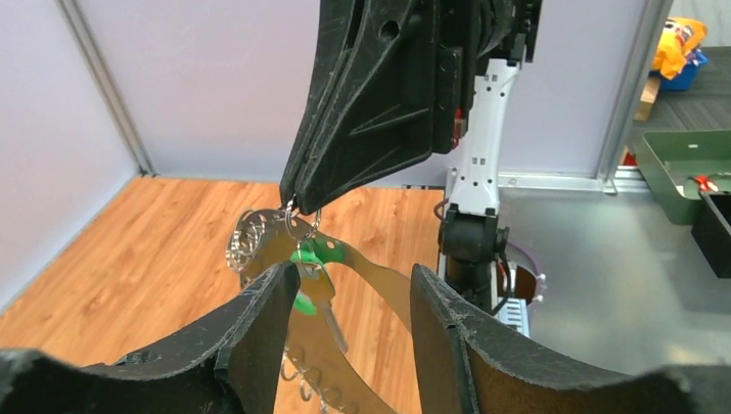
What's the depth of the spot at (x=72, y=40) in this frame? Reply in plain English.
Roughly 85.4 centimetres.
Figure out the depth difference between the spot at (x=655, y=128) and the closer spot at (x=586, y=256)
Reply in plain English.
It's 181.3 centimetres farther away.
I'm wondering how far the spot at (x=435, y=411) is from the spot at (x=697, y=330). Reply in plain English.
Estimated: 65.6 centimetres.
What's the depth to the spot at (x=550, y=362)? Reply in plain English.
Depth: 7.2 centimetres.
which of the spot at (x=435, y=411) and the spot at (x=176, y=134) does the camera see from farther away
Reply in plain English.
I think the spot at (x=176, y=134).
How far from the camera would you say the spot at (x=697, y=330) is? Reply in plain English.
I'd say 58.9 centimetres.
